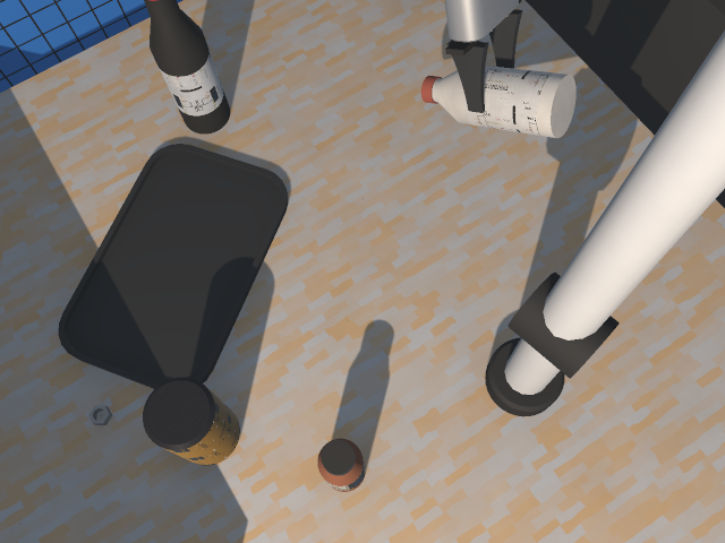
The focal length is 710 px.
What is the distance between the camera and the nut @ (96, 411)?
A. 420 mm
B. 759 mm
B. 759 mm

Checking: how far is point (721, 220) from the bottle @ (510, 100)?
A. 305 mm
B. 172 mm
A. 305 mm

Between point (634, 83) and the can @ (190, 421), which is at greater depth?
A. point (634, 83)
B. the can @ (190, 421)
A. point (634, 83)

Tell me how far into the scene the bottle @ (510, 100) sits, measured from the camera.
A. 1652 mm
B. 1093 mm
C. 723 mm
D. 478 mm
C. 723 mm

